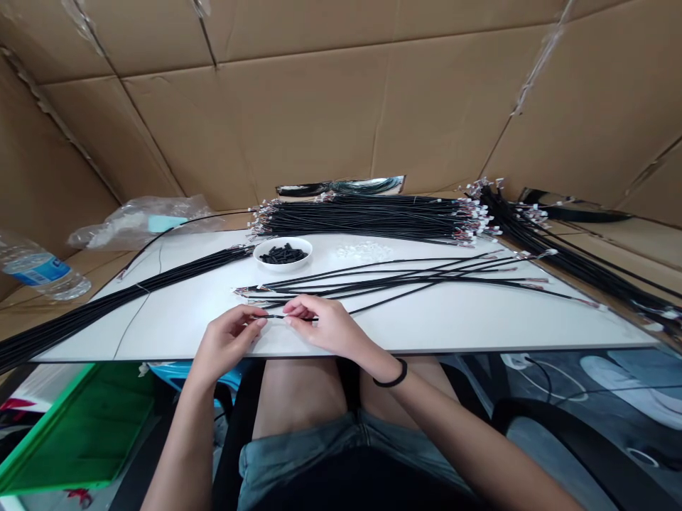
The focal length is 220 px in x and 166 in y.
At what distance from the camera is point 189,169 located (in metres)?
0.58

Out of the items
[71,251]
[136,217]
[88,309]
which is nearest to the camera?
[88,309]

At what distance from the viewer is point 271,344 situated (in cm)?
29.9

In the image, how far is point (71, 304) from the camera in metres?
0.33

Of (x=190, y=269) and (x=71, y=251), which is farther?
(x=71, y=251)

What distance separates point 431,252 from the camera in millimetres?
497

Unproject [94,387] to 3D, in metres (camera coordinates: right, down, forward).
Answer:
(-0.720, 0.519, 0.535)

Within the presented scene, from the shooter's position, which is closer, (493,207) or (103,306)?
(103,306)

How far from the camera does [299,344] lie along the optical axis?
305 millimetres

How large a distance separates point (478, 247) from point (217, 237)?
0.60 m

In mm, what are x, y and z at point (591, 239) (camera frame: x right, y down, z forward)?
(483, -42, 551)

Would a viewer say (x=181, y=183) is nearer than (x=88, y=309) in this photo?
No

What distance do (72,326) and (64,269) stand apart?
139 millimetres

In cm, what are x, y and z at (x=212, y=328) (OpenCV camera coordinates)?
(-15.7, 11.9, 25.1)

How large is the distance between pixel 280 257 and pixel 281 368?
26.0 cm

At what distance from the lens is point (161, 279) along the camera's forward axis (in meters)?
0.37

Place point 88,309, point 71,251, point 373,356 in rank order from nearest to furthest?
point 373,356
point 88,309
point 71,251

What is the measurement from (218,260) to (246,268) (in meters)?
0.07

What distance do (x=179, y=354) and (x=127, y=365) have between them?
615 mm

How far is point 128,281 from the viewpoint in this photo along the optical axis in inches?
15.57

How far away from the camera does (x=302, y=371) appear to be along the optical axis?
36.3cm

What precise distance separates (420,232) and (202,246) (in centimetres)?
52.4

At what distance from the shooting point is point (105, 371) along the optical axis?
55.5 centimetres
